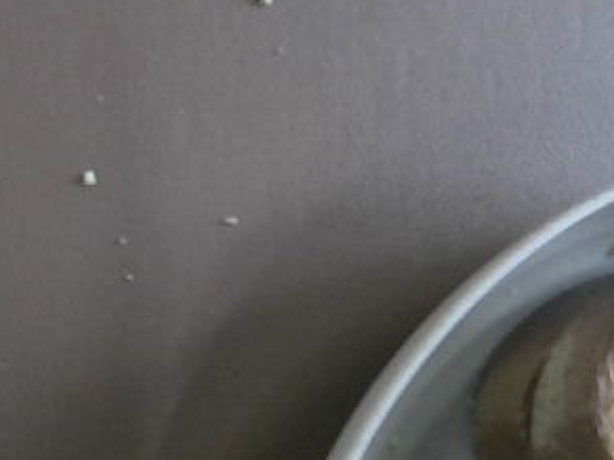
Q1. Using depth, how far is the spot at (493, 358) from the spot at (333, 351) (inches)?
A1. 1.1

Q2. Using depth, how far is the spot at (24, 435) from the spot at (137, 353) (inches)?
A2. 0.9

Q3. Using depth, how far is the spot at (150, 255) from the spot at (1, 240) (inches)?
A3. 1.0

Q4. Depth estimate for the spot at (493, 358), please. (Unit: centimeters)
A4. 17.8

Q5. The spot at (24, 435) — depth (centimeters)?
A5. 14.9

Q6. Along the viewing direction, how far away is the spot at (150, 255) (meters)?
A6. 0.157

